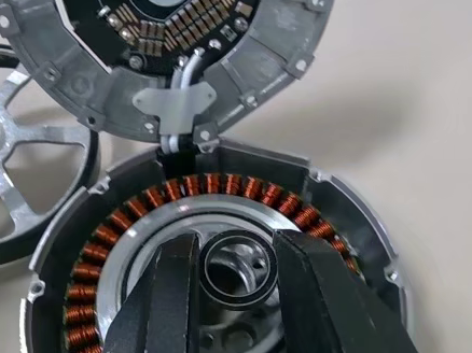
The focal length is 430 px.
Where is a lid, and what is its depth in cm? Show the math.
Position in the image: (160, 41)
Edge pixels: (10, 42), (317, 42)
Span in pixels = 317 - 10 = 307 px
Physical span: about 8.5 cm
Distance from the camera = focal length * physical span / span in pixels = 430 * 8.5 / 307 = 11.9 cm
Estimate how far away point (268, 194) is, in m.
0.13
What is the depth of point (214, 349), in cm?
10.0
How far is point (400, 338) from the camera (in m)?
0.07
